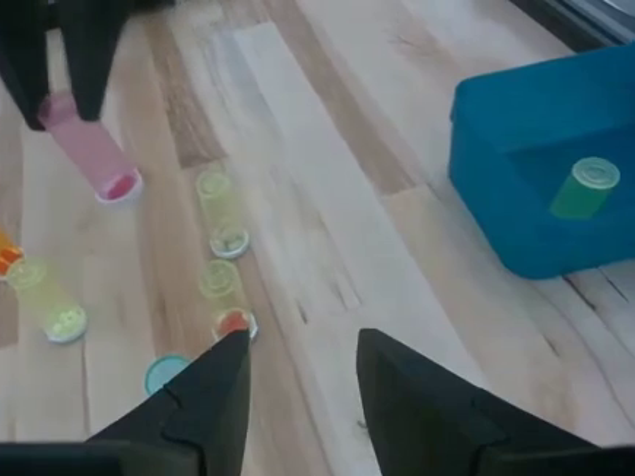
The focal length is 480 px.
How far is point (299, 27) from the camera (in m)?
0.48
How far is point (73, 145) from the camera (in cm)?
22.8
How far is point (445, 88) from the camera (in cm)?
40.1
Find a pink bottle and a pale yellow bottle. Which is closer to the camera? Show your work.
Pink bottle: pixel (85, 139), depth ≈ 22.9 cm
Pale yellow bottle: pixel (45, 301), depth ≈ 27.0 cm
Depths: 22.9 < 27.0
Answer: pink bottle
